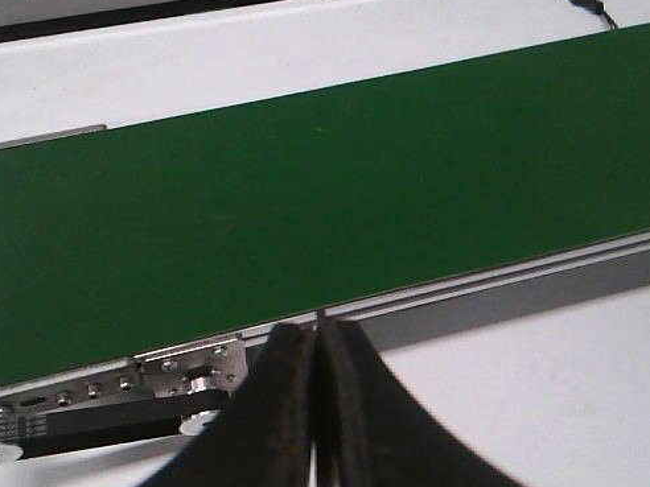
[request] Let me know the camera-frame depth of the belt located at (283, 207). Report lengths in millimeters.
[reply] I'd say 357 millimeters.
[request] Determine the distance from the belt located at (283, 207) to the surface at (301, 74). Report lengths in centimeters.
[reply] 19.2 centimeters or so.
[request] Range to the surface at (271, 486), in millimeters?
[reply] Roughly 69 millimeters.
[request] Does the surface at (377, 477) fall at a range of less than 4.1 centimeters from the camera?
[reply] no
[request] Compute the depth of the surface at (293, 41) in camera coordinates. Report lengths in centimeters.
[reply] Close to 53.1 centimeters.
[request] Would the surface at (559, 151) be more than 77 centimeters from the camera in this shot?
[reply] no
